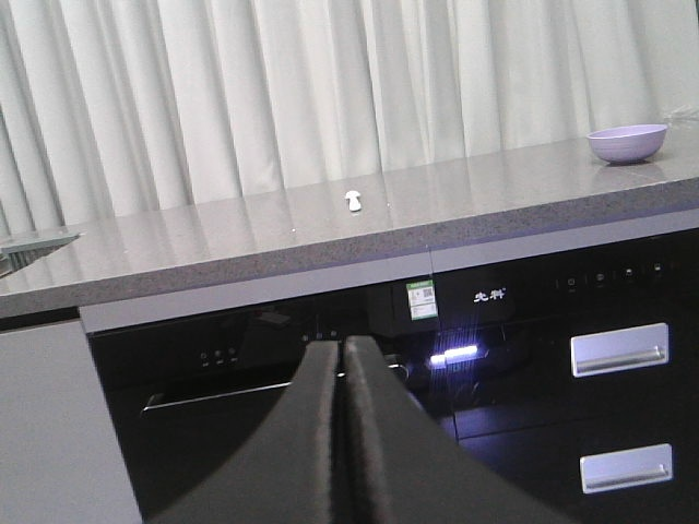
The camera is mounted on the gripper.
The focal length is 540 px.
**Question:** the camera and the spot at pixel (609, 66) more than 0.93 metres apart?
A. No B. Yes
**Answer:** B

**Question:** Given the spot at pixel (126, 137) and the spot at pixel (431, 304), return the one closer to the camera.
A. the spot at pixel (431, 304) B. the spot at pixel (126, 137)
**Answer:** A

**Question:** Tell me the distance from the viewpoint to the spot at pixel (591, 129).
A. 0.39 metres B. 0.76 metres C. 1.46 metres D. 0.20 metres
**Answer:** C

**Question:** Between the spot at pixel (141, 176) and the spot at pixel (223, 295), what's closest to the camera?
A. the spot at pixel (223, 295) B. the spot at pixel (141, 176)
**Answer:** A

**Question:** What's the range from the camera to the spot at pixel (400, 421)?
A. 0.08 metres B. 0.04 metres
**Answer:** A

